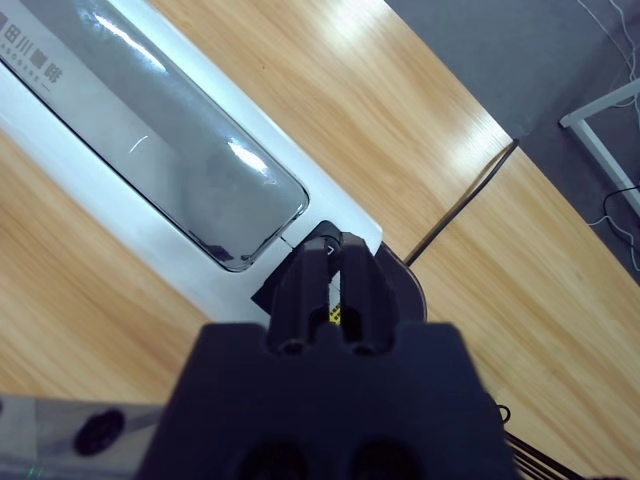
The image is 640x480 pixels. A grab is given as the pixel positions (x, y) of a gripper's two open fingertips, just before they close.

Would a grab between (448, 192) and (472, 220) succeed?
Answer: Yes

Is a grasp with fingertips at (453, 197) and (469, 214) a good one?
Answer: Yes

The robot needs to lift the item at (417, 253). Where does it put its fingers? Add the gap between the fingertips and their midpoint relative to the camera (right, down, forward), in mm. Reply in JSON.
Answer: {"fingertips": [[457, 194], [471, 210]], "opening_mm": 29, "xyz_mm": [184, -70, 401]}

